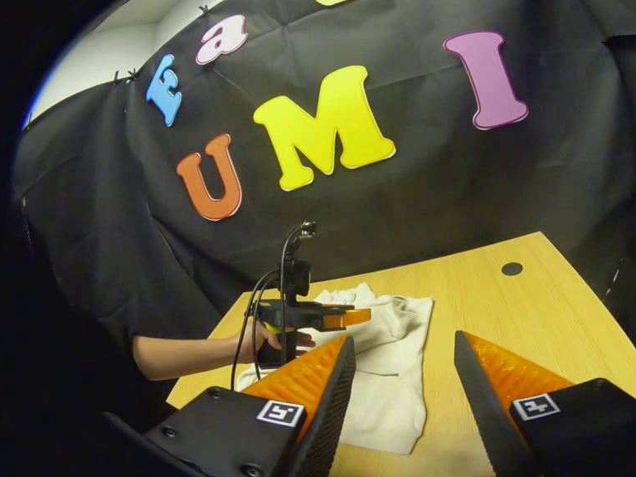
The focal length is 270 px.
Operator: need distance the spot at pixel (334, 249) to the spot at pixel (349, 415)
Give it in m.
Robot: My estimate is 0.57 meters.
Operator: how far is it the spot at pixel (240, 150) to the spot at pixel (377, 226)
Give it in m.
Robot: That's roughly 0.52 meters.
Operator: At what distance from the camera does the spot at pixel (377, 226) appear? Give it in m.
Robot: It's roughly 0.76 meters from the lens.
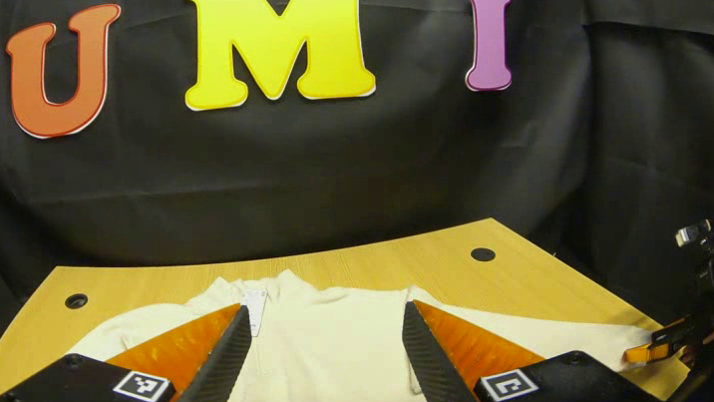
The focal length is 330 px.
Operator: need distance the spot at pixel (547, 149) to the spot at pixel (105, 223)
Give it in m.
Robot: My estimate is 1.06 meters.
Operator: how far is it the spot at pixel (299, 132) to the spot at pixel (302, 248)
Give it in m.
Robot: That's roughly 0.27 meters.
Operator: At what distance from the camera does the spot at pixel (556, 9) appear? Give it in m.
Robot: It's roughly 0.57 meters from the lens.
